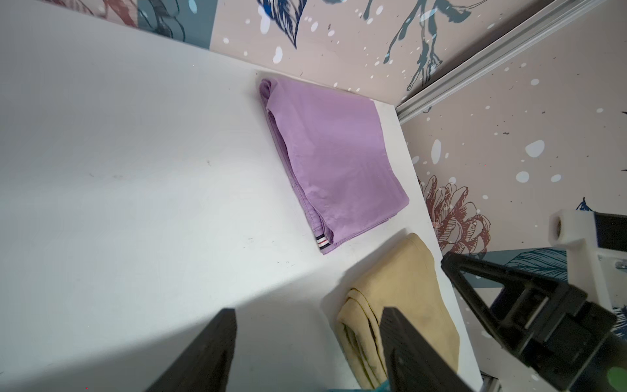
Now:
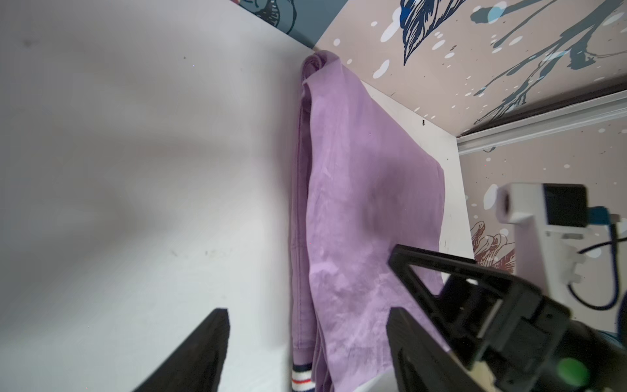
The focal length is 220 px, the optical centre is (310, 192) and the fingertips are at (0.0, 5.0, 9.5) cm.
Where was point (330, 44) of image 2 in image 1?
[222, 42]
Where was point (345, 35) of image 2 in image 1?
[230, 34]
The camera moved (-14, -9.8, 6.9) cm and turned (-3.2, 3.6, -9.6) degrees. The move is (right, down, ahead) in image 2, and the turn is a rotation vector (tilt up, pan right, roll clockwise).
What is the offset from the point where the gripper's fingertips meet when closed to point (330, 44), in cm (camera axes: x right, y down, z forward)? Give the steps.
Match in image 1: (222, 42)
Lens distortion: small
With the camera's turn undone = (222, 42) rotated by (3.2, -3.6, 9.6) degrees = (231, 4)
Parallax in x = 231 - 330 = -99 px
Pixels from centre = 231 - 310 = -79 px
Depth = (focal length * move right - pixels from centre * move ahead) / parallax = (220 * (-14) - (-79) * 6.9) / (-99) = (-3080 - (-545.1)) / (-99) = -2534.9 / (-99) = 25.6 cm
Right of the camera ≈ 2.4 cm
Down from the camera ≈ -16.1 cm
Offset = (right, down, depth) - fingertips = (2.4, -16.1, 25.6) - (0.0, 5.0, 9.5) = (2.4, -21.1, 16.1) cm
Is that point where the fingertips would close? no
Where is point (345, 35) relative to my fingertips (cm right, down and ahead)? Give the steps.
Match in image 1: (230, 34)
Lens distortion: small
With the camera's turn undone = (230, 34) rotated by (3.2, -3.6, 9.6) degrees = (241, -3)
Parallax in x = 241 - 345 = -104 px
Pixels from centre = 241 - 310 = -69 px
Depth = (focal length * move right - pixels from centre * move ahead) / parallax = (220 * (-14) - (-69) * 6.9) / (-104) = (-3080 - (-476.1)) / (-104) = -2603.9 / (-104) = 25.0 cm
Right of the camera ≈ 4.0 cm
Down from the camera ≈ -16.7 cm
Offset = (right, down, depth) - fingertips = (4.0, -16.7, 25.0) - (0.0, 5.0, 9.5) = (4.0, -21.7, 15.5) cm
Is that point where the fingertips would close? no
